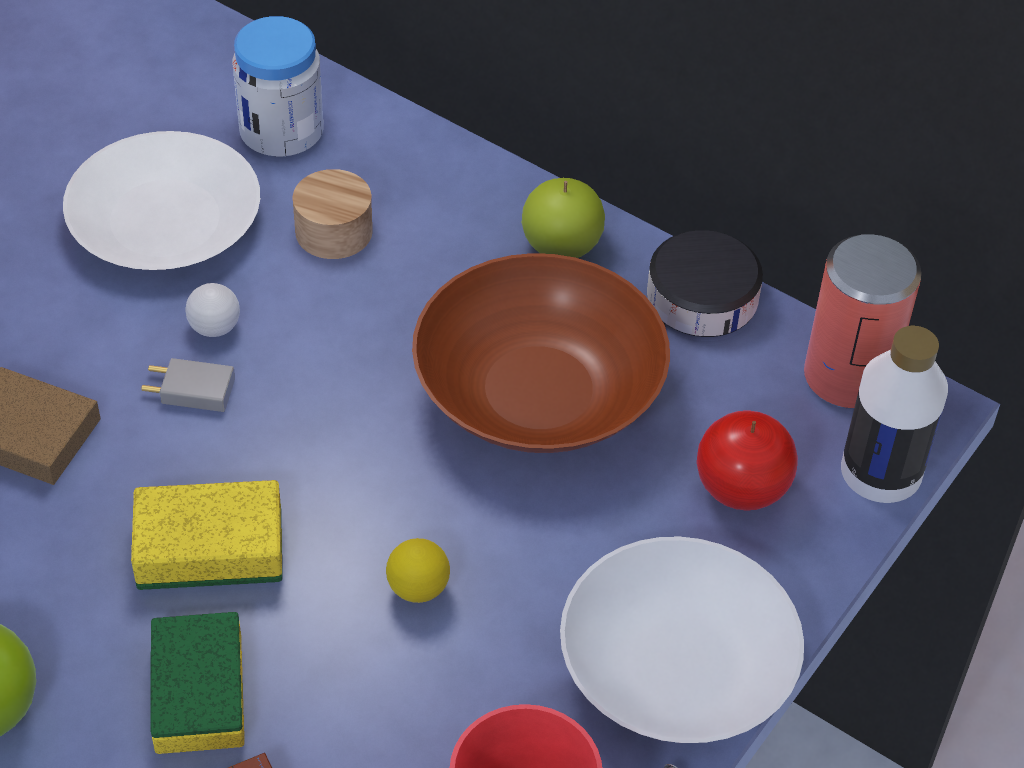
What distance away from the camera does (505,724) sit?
124.4 centimetres

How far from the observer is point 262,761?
1268 millimetres

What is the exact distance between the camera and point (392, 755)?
1.30 metres

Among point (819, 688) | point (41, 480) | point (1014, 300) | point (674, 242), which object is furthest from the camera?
point (819, 688)

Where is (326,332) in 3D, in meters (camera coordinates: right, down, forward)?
(-0.138, -0.038, 1.531)

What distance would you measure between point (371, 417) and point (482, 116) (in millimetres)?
526

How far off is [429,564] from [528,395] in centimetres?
19.1

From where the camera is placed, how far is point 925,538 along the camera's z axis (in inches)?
75.82

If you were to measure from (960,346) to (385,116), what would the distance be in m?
0.52

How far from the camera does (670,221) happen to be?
6.088 feet

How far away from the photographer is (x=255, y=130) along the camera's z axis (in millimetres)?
1626

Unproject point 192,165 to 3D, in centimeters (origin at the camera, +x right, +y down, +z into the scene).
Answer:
(-25.3, -17.3, 162.6)

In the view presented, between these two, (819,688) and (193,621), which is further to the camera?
(819,688)

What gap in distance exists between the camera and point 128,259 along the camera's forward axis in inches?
61.18

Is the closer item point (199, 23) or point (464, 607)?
point (464, 607)

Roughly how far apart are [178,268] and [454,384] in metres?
0.25

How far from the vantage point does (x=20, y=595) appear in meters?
1.37
